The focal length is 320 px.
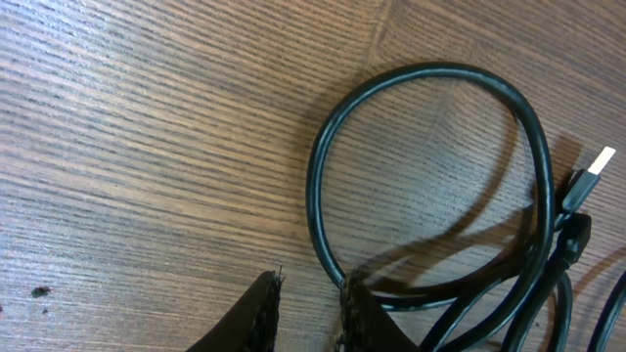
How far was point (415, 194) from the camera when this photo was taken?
0.130 metres

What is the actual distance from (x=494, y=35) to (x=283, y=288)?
128 mm

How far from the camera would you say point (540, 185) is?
0.136 meters

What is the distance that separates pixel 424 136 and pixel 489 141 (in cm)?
3.1

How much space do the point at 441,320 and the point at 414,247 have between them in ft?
0.107

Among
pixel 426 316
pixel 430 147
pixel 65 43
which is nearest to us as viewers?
pixel 65 43

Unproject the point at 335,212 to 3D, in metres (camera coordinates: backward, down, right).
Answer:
(-0.123, 0.014, 0.009)

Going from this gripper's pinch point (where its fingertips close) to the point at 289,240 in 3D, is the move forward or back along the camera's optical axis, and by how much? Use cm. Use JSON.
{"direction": "forward", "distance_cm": 2.6}

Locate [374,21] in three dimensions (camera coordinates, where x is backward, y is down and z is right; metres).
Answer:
(-0.109, -0.054, 0.021)

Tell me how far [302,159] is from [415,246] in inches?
2.49

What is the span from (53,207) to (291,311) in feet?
0.301

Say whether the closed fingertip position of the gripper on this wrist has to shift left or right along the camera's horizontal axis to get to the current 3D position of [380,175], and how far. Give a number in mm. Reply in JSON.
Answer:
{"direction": "right", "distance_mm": 27}

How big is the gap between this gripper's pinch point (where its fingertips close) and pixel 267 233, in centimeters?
3.1

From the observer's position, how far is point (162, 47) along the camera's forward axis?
0.096 meters

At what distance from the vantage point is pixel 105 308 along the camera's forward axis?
0.111m

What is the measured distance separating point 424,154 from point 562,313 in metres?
0.125

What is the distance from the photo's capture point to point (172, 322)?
0.390 ft

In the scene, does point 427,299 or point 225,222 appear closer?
point 225,222

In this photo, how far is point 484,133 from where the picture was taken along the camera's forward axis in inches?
5.13

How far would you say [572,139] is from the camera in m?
0.142

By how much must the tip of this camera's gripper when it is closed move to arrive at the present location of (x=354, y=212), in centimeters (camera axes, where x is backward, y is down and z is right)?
(-3.0, -2.0, 1.7)

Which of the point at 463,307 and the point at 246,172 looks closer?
the point at 246,172

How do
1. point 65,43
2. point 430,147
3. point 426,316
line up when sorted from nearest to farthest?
point 65,43, point 430,147, point 426,316

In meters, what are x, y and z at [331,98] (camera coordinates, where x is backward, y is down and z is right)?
(-0.112, -0.028, 0.006)

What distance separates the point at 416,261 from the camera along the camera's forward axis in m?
0.138

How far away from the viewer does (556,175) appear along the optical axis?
0.145m
